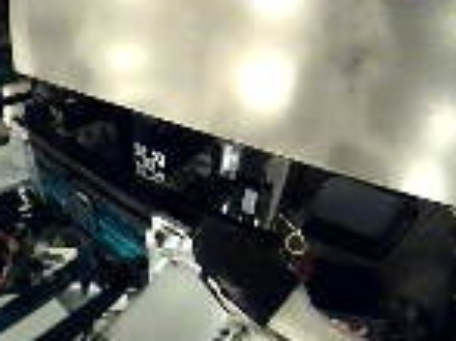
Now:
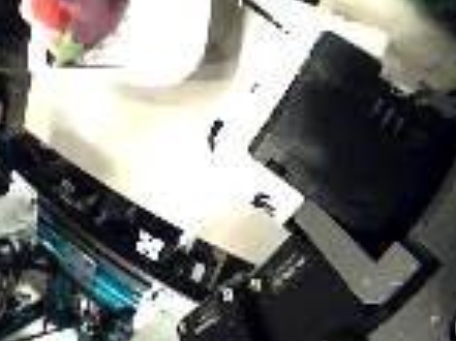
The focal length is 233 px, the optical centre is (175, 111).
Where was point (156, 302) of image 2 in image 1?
[163, 243]
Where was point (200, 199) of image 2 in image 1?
[199, 69]
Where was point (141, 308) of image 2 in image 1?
[150, 254]
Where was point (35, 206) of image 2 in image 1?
[29, 148]
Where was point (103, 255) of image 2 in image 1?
[99, 190]
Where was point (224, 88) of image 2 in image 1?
out of view
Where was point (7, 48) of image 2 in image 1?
hidden
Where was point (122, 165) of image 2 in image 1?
[97, 61]
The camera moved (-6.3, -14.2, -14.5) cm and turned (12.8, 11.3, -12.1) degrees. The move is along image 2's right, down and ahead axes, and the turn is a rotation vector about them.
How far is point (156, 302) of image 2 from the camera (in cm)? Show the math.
Match in image 1: (163, 243)
Lens distortion: too large to triangulate
Depth by eye ≈ 34.5 cm
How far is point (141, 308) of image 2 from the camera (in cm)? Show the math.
Match in image 1: (150, 254)
Lens distortion: too large to triangulate
Depth by eye ≈ 35.9 cm
